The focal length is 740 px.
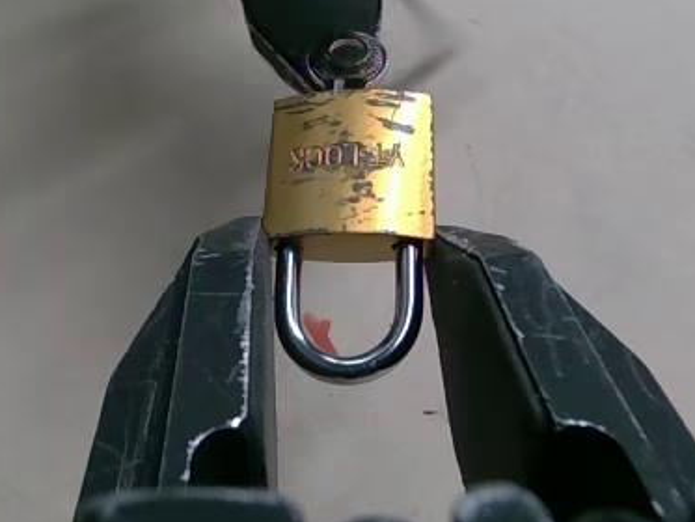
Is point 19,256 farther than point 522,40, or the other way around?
point 522,40

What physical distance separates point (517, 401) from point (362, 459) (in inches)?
4.75

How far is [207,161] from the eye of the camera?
213 millimetres

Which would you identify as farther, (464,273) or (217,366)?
(464,273)

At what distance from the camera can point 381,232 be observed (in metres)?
0.10

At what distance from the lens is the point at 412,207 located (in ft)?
0.35

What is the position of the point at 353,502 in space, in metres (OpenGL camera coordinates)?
(0.001, -0.056, -0.178)

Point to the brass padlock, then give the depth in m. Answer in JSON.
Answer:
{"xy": [351, 176], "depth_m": 0.106}

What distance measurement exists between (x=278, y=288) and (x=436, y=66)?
0.20 metres

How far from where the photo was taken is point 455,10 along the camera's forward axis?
1.010 feet

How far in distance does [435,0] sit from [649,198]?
0.12 metres

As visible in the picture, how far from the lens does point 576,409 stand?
67 millimetres

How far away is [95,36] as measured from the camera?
8.55 inches

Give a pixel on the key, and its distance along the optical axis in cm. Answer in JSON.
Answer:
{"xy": [345, 56], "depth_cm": 13.1}

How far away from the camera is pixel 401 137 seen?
0.361 feet

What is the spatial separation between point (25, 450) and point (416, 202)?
102 millimetres

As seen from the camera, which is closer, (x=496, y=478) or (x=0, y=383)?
(x=496, y=478)

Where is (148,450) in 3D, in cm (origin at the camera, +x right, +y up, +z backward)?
(-1.7, -1.6, -6.3)

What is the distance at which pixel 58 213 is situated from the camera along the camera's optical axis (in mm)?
184
